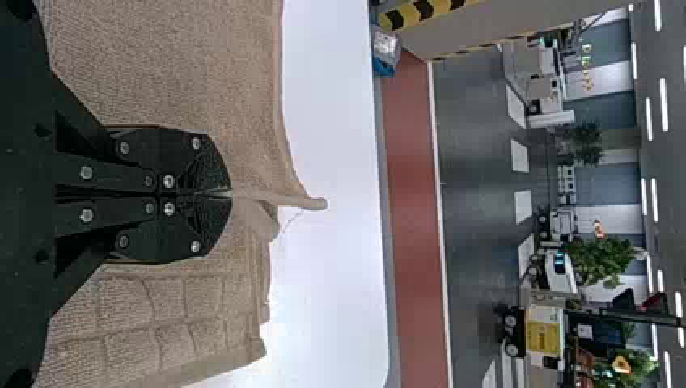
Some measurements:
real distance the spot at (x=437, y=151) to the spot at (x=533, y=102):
6.5m
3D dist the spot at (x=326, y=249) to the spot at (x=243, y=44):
0.2m
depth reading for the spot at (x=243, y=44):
0.3m
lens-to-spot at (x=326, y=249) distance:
0.4m
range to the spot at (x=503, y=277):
5.0m
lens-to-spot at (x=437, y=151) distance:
3.1m
